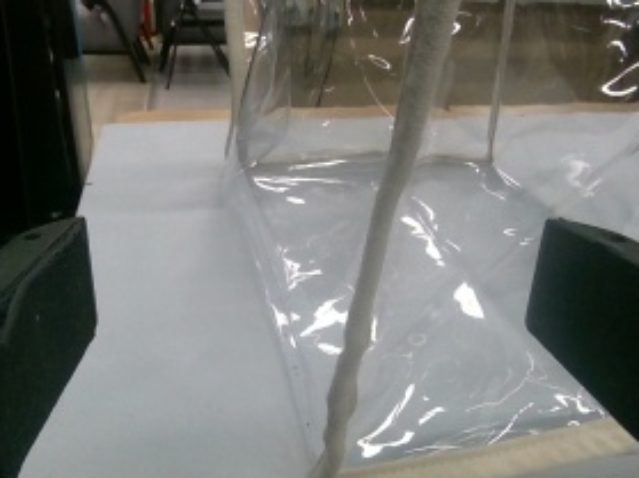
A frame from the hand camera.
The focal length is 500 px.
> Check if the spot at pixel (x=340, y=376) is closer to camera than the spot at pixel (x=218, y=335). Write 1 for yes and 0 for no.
1
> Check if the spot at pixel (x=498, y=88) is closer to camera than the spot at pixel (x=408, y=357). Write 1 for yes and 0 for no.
0
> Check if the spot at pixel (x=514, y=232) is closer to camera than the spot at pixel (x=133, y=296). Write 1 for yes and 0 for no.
0
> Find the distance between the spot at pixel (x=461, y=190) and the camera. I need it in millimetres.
360 mm.
